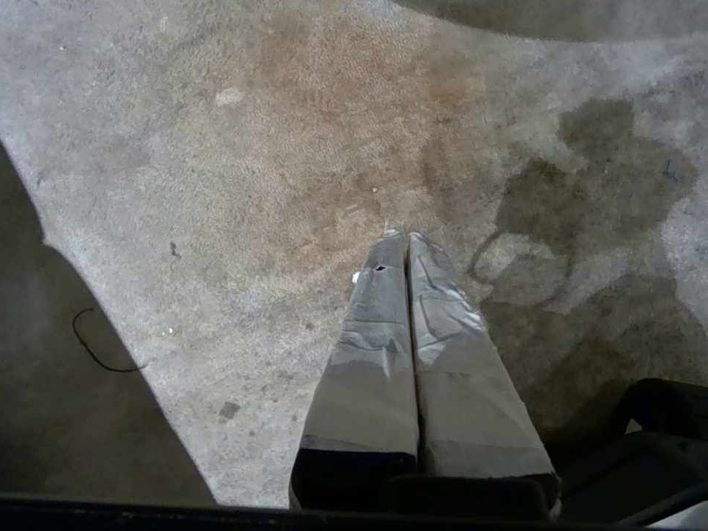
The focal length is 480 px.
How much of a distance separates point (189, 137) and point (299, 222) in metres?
0.142

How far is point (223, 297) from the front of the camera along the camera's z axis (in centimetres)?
51.9

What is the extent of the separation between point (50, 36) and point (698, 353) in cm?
75.9

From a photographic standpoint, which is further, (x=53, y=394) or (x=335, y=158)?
(x=53, y=394)

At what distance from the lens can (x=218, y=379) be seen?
1.752ft

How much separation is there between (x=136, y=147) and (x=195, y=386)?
26.6 cm

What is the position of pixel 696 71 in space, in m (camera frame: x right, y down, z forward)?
(0.342, -0.194, 0.473)

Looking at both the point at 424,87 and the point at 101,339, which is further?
the point at 101,339

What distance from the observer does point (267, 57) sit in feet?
1.572

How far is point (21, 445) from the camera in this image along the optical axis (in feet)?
1.805

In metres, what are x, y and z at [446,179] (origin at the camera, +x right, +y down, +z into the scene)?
(0.096, -0.089, 0.494)

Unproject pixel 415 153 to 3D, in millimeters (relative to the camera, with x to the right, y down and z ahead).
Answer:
(63, -114, 491)

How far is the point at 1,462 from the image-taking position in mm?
553

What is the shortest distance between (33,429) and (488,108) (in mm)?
618

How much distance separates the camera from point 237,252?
1.675 ft

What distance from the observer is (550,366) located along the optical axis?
20.68 inches

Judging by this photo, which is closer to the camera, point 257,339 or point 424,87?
point 424,87

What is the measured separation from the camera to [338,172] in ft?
1.626

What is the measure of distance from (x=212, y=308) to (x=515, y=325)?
1.084 feet

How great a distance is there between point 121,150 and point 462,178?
355 millimetres

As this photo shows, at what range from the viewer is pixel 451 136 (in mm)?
488
